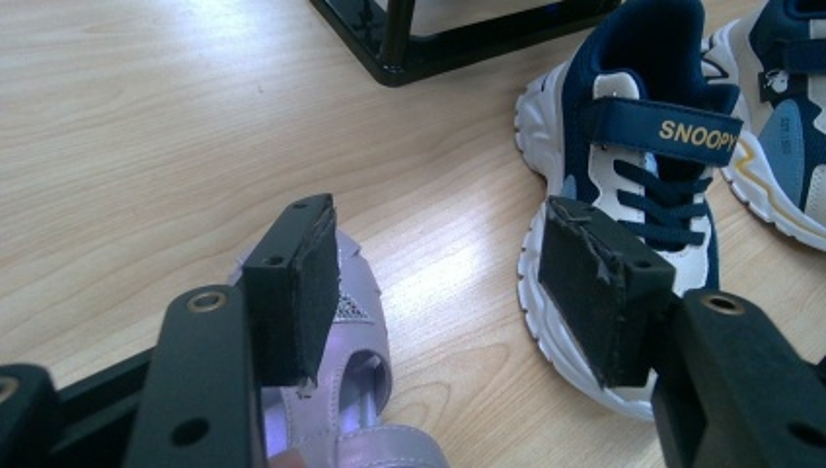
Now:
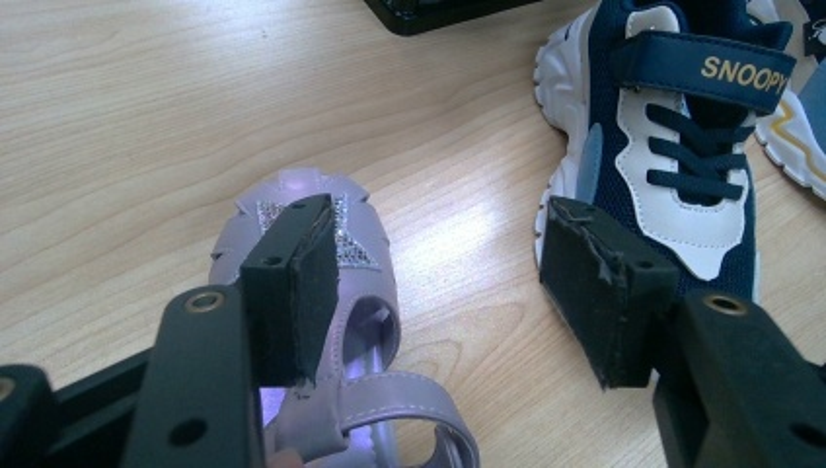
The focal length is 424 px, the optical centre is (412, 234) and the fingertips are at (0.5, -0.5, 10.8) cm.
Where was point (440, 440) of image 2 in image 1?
out of view
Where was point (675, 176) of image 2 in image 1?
[641, 226]
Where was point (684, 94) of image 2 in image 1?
[646, 152]
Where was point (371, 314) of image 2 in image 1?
[364, 361]
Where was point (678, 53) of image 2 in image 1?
[638, 117]
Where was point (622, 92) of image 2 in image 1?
[592, 147]
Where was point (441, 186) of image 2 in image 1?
[428, 232]
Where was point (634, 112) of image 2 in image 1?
[603, 166]
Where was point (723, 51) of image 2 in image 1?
[677, 116]
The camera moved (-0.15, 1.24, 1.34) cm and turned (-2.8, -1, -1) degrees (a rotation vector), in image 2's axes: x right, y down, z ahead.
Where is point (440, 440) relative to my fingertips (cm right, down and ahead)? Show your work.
In image 1: out of view, so can't triangulate
Estimated depth ≈ 11.5 cm
Right of the camera = (x − centre x) × depth / focal length = (440 − 412) × 11.5 / 424 = 0.8 cm
Down from the camera = (y − centre y) × depth / focal length = (440 − 234) × 11.5 / 424 = 5.6 cm
Offset = (right, down, depth) − fingertips = (0.8, 5.6, 11.5) − (0.5, -0.5, 10.8) = (0.3, 6.1, 0.7) cm
Would the fingertips close on that exact spot? no
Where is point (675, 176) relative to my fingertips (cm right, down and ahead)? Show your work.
In image 1: (641, 226)
Lens distortion: small
Corrected for the turn = (641, 226) rotated by (2.8, 1, 1) degrees = (651, 209)
Disparity in y = 209 − 176 = 33 px
Pixels from centre = 209 − 234 = -25 px
Depth = (focal length × move down − pixels from centre × move ahead) / disparity = (424 × 1.24 − (-25) × 1.34) / 33 = (525.76 − (-33.5)) / 33 = 559.26 / 33 = 16.9 cm
Right of the camera = (x − centre x) × depth / focal length = (675 − 412) × 16.9 / 424 = 10.5 cm
Down from the camera = (y − centre y) × depth / focal length = (176 − 234) × 16.9 / 424 = -2.3 cm
Offset = (right, down, depth) − fingertips = (10.5, -2.3, 16.9) − (0.5, -0.5, 10.8) = (10.0, -1.8, 6.1) cm
Would the fingertips close on that exact spot? no
